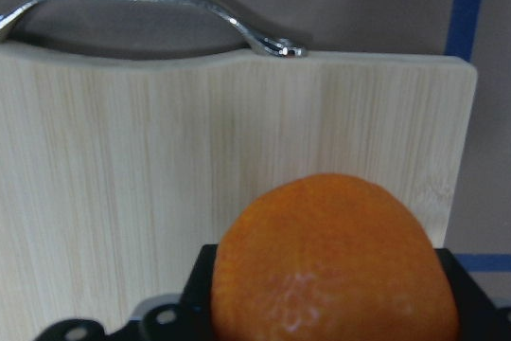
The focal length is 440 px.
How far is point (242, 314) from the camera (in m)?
0.106
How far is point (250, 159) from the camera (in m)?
0.163
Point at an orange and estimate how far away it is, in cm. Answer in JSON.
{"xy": [325, 262], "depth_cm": 11.2}
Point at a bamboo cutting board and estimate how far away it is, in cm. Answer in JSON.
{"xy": [120, 165], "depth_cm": 16.3}
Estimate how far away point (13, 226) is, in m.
0.172
